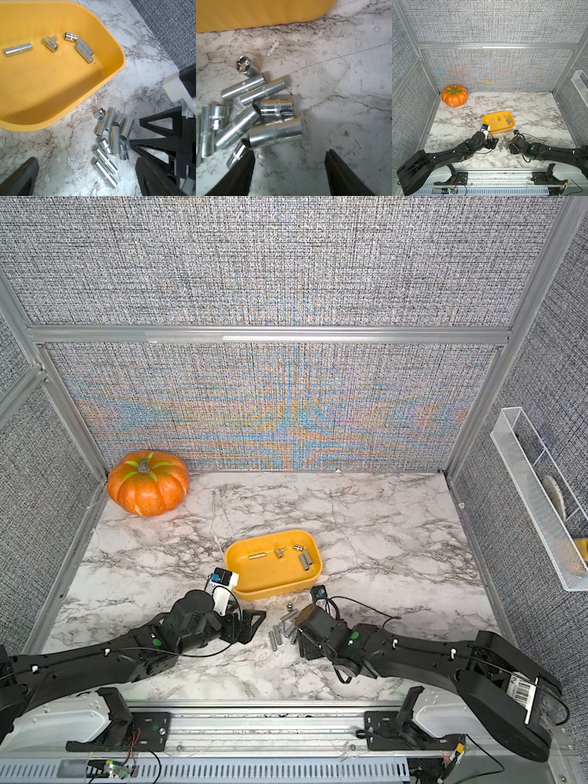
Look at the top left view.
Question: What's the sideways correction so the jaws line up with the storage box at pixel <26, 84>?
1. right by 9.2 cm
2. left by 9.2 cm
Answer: 2

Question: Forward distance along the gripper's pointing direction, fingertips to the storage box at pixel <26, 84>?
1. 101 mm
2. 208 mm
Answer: 1

